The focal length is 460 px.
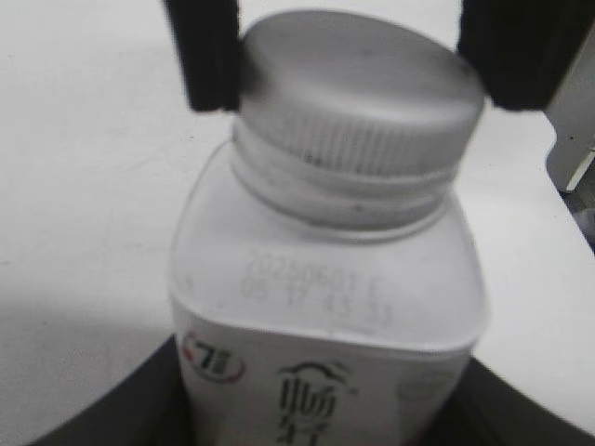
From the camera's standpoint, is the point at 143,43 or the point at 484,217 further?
the point at 143,43

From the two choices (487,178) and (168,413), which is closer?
(168,413)

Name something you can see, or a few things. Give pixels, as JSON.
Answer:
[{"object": "ribbed cap", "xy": [359, 112]}, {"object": "bottle", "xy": [325, 298]}]

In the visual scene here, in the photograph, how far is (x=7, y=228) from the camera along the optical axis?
0.19 meters

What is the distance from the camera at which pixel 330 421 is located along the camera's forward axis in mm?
81

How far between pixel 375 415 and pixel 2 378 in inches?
4.81

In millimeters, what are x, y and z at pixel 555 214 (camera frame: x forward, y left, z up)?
(229, -128, -3)

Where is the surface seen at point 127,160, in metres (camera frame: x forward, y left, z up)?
(0.233, 0.086, 0.024)

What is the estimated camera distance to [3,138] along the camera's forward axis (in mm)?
236

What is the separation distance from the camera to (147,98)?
281 mm

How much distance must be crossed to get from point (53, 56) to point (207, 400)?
12.01 inches

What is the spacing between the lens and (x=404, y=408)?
0.266 ft

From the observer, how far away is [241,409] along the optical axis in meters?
0.08

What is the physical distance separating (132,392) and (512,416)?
63 millimetres

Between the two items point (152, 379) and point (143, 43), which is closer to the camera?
point (152, 379)

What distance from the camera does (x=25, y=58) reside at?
0.31m

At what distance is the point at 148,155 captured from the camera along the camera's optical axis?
237 mm

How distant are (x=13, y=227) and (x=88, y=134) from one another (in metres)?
0.07
